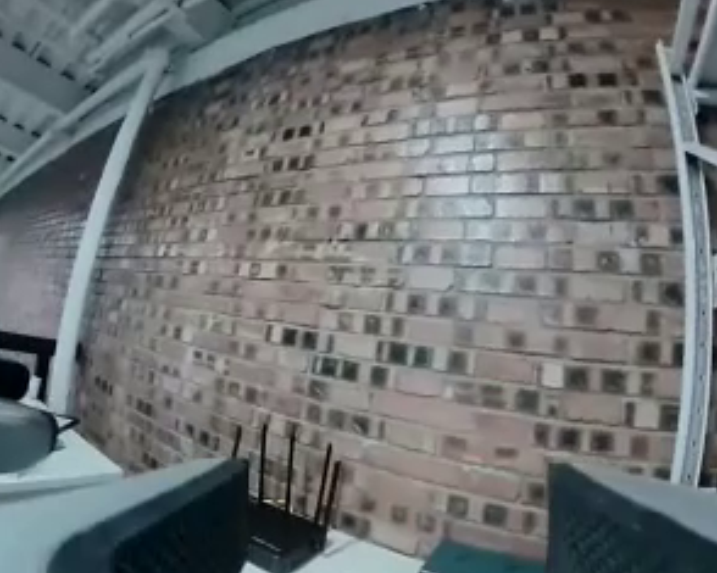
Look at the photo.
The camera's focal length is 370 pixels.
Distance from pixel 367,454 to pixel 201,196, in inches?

Around 43.5 inches

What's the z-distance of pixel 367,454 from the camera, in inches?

Around 31.8 inches

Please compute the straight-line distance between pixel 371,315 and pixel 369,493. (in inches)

Around 16.4 inches

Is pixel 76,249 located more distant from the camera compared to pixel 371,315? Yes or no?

Yes

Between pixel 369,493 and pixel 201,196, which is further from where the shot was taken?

Pixel 201,196

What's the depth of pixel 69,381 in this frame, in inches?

Around 55.2 inches

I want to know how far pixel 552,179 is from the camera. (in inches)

Around 29.2 inches

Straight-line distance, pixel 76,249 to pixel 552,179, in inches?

Around 94.4 inches

